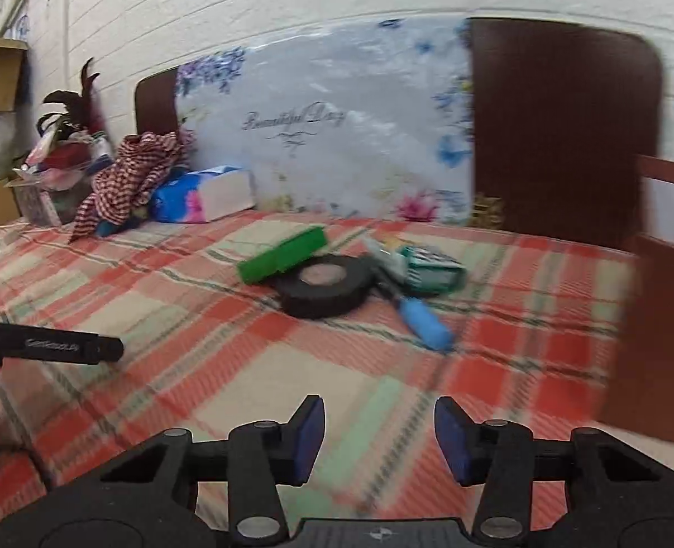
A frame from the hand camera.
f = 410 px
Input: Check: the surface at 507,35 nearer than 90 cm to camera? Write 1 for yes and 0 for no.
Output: 1
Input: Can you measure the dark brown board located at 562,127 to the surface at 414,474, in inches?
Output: 14.6 in
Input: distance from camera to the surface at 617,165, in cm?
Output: 34.4 cm
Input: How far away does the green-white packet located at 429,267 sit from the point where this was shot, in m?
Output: 0.301 m
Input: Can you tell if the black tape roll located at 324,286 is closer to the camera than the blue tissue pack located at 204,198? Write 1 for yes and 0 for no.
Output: 1
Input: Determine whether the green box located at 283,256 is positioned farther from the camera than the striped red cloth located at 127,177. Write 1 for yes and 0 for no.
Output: 0
